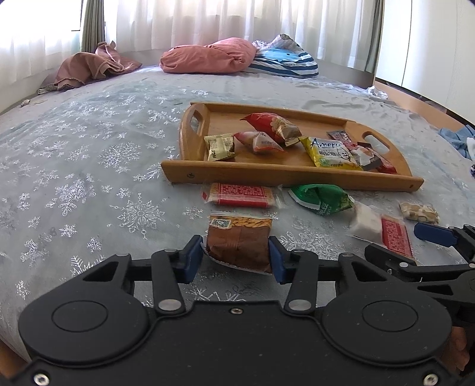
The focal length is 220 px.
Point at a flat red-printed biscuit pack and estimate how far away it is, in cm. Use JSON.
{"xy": [242, 194], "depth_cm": 21.9}
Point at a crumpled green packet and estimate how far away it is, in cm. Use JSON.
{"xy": [322, 197], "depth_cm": 20.7}
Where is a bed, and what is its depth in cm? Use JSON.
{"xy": [89, 166], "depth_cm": 24.2}
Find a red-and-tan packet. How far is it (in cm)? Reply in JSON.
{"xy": [272, 126], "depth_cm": 31.2}
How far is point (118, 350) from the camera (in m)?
0.04
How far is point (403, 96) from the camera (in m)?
1.07
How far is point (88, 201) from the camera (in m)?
0.19
